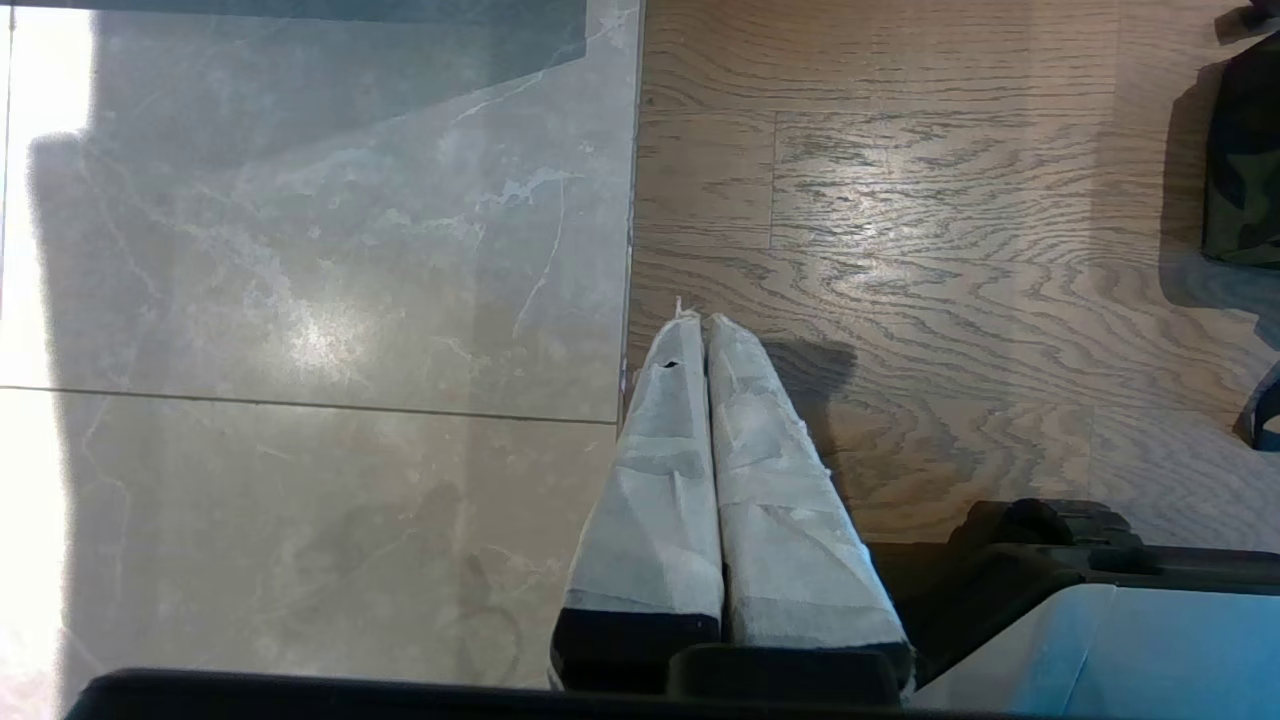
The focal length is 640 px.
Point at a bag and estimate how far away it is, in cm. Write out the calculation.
Pixel: (1244, 159)
Opposite edges: (1240, 53), (1240, 264)
Apparent size = 264 - 53 = 211 px
True size: about 19.1 cm
Distance = focal length * true size / apparent size = 640 * 19.1 / 211 = 57.9 cm
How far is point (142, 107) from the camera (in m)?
0.61
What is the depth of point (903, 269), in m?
0.60
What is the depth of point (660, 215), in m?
0.60
